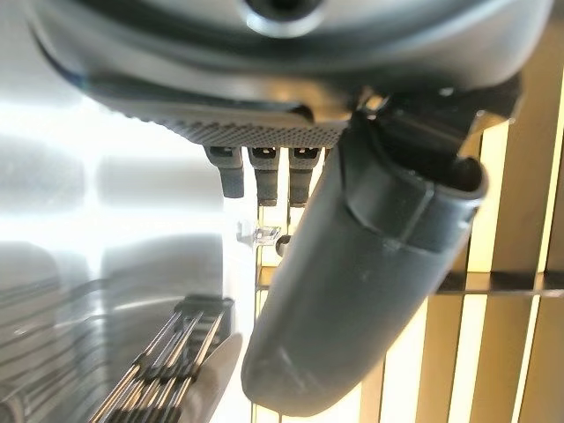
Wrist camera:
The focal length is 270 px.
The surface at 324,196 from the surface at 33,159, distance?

Around 27.1 cm, point to point.

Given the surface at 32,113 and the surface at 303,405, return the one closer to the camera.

The surface at 303,405 is closer.

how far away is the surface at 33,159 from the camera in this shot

Close to 21.7 cm.

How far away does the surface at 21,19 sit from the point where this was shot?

The surface at 21,19 sits about 26.1 cm away.

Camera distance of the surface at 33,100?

Roughly 20.6 cm from the viewpoint.

